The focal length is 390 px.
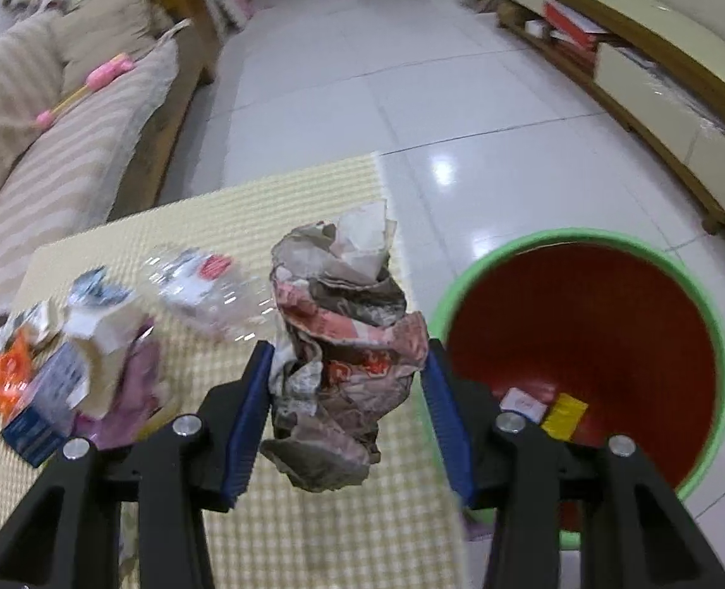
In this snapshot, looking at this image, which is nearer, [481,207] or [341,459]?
[341,459]

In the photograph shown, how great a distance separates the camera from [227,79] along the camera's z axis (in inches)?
65.62

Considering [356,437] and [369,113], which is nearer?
[356,437]

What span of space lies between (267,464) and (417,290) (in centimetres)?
61.7

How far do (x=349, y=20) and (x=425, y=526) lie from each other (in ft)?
7.91

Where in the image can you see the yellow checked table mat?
[326,564]

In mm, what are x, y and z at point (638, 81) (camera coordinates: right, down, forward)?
(834, -599, 810)

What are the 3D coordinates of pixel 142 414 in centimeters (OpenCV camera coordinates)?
(-16.1, 9.3, 24.6)

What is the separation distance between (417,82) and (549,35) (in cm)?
60.8

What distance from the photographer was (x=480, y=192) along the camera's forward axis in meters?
0.95

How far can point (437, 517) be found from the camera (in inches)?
8.33

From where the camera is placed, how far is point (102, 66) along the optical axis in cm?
102.4

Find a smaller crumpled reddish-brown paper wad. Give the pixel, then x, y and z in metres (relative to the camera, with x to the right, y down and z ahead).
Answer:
(345, 355), at (-0.005, 0.017, 0.105)

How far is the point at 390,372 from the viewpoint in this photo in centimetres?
10.8

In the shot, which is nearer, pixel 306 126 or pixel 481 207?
pixel 481 207

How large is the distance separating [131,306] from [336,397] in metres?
0.22

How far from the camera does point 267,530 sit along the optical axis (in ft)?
0.73

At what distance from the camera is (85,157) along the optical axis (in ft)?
2.31

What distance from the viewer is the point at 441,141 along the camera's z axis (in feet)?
3.56
